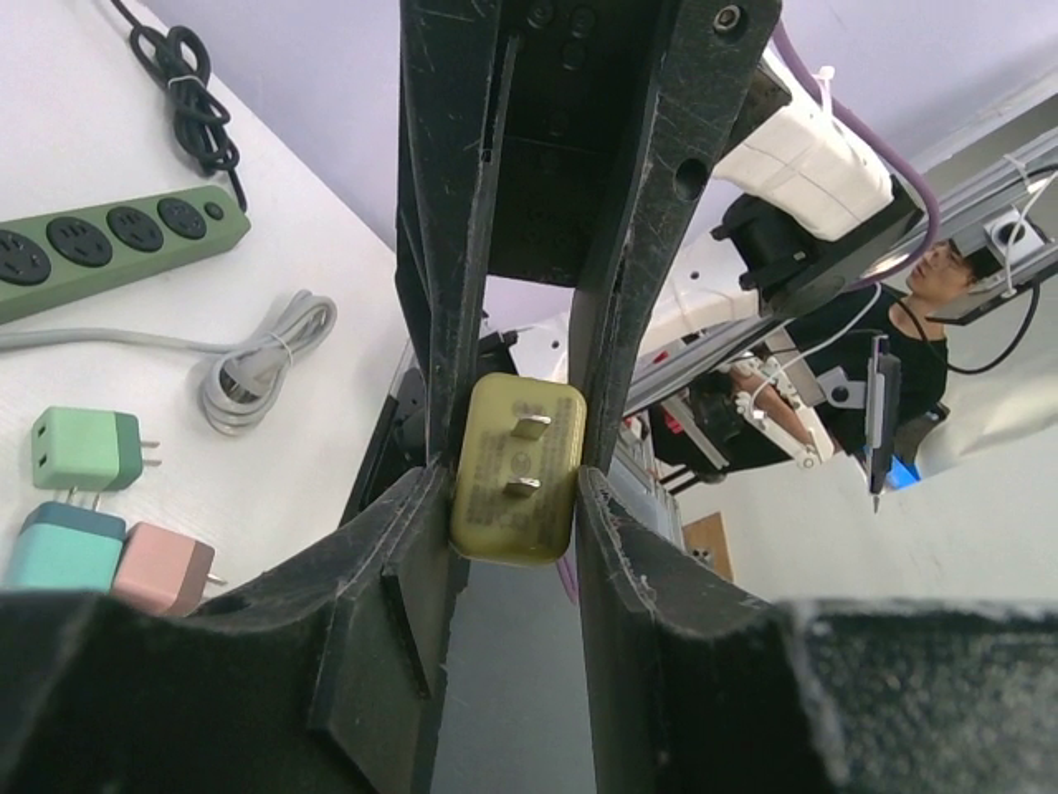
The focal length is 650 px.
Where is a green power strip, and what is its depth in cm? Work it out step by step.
Position in the image: (60, 257)
Endpoints: (103, 205), (128, 282)
Size in pixels = √((128 − 103)² + (282 − 205)²) = 81 px
Real size ≈ 5.2 cm
Depth = focal length × real size / size in pixels = 650 × 5.2 / 81 = 41.7 cm
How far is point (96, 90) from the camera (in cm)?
51.2
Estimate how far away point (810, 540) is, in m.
2.56
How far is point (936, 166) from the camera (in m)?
0.79
